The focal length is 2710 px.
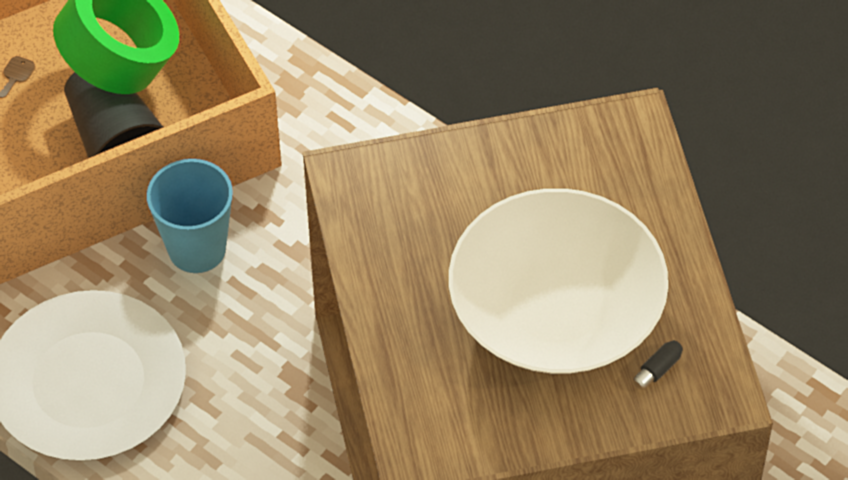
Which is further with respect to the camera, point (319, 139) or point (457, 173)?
point (319, 139)

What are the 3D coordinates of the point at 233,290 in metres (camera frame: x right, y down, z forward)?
(-0.178, 0.047, 2.540)

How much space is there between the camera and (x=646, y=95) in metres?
2.335

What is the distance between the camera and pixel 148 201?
248.5 cm

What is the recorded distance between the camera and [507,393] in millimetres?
2171

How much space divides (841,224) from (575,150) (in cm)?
127.0

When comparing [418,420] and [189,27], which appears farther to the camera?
[189,27]

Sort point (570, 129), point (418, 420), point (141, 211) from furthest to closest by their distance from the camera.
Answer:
point (141, 211), point (570, 129), point (418, 420)

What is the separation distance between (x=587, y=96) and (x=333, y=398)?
123.3 cm

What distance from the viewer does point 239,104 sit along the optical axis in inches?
98.84

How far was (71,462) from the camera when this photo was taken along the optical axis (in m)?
2.439

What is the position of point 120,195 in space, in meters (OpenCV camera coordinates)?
(-0.283, -0.041, 2.528)

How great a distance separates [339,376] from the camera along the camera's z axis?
248.1 cm

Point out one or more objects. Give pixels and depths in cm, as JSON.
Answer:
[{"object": "plate", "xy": [89, 375], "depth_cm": 248.5}, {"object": "bowl", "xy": [558, 280], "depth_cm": 222.6}]

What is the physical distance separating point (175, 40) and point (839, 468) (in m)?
0.743

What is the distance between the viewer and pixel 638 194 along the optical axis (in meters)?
2.278

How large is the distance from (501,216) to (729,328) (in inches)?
8.15

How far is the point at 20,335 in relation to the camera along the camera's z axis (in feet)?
8.198
